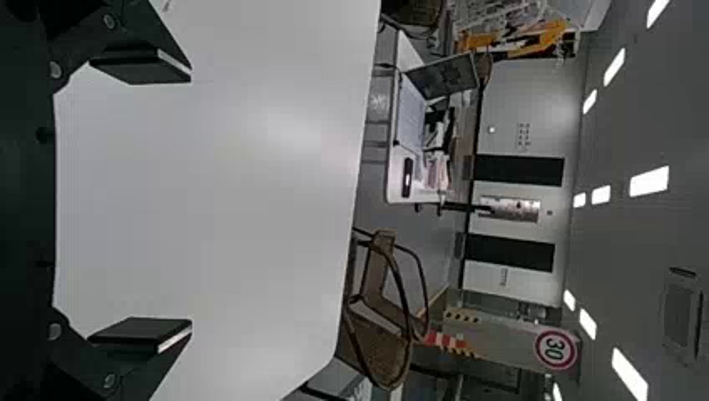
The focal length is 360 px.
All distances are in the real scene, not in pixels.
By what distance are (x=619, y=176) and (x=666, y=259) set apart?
7.439 feet

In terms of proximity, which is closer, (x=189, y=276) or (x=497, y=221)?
(x=189, y=276)

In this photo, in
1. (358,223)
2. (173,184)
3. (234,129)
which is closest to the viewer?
(173,184)

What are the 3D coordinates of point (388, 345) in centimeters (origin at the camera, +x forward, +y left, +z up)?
(165.5, -13.0, -66.9)

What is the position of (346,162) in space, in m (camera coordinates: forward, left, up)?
(0.665, 0.024, 0.066)

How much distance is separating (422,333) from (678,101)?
4.146 metres

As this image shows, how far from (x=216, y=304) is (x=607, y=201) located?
718.3 cm

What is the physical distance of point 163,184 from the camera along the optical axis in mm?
317

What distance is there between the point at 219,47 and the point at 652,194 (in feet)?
17.680

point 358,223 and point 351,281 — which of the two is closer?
point 351,281

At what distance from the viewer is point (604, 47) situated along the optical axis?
7.238m

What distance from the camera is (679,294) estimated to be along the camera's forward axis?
133.39 inches

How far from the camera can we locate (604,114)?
22.711 feet

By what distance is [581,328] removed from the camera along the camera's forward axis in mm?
6905

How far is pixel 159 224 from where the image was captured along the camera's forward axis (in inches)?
12.53

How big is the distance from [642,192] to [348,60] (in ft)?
17.546

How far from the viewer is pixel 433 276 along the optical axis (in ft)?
22.442

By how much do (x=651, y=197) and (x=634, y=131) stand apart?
135.0 cm

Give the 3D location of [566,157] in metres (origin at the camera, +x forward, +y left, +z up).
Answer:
(8.999, -5.128, 1.024)

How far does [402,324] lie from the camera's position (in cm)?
187.6

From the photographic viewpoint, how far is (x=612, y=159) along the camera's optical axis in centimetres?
608.6

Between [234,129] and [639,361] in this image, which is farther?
[639,361]

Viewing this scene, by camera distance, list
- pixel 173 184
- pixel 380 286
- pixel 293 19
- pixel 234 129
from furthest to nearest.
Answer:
1. pixel 380 286
2. pixel 293 19
3. pixel 234 129
4. pixel 173 184
